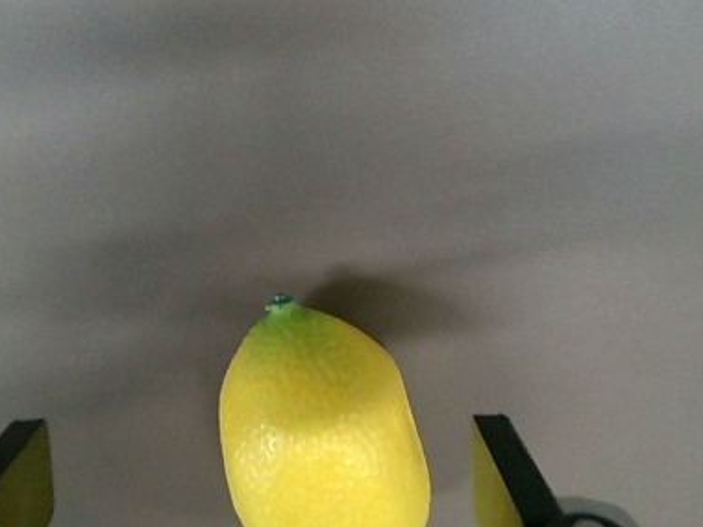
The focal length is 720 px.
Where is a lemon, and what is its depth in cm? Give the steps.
Position in the image: (324, 450)
Edge pixels: (224, 461), (413, 419)
Size in pixels = √((413 − 224)² + (461 − 419)²) = 194 px
Real size ≈ 5.8 cm
Distance = focal length × real size ÷ size in pixels = 720 × 5.8 ÷ 194 = 21.5 cm
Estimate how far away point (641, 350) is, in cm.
23.7
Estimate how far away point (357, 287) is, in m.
0.240
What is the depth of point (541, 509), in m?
0.114
